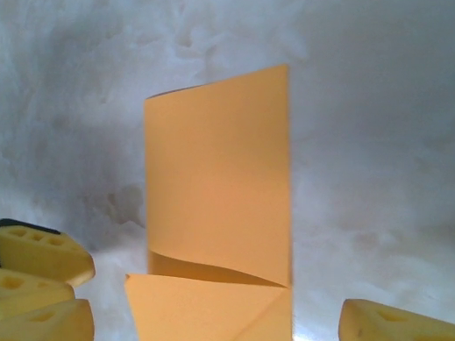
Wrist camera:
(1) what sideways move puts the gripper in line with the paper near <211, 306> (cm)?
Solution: left 0.2cm
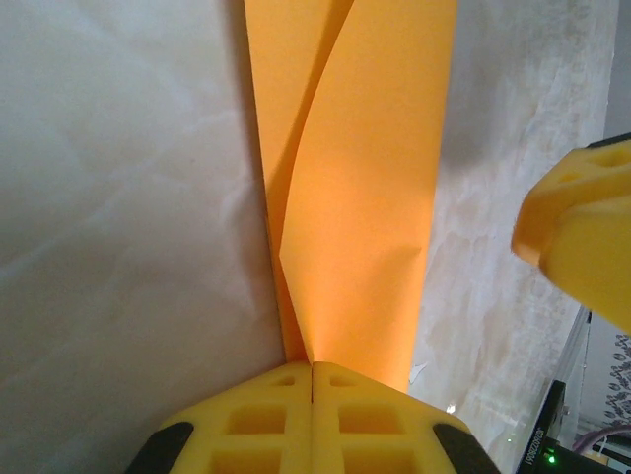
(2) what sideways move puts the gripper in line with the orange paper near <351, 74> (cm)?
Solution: right 0.9cm
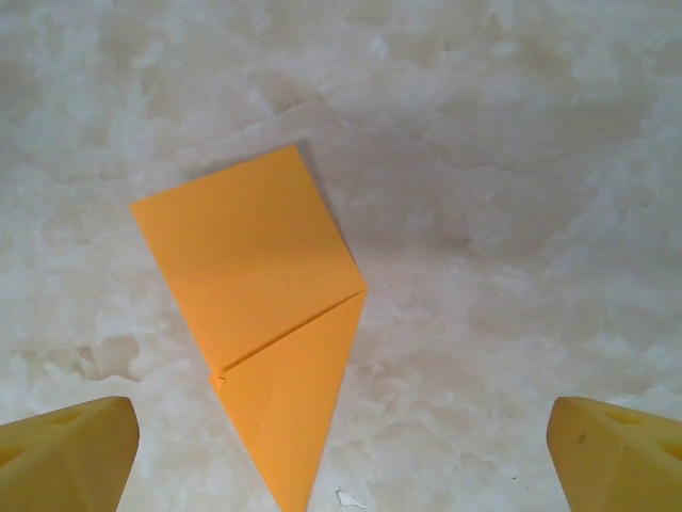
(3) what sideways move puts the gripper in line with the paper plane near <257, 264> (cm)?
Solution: left 4.7cm
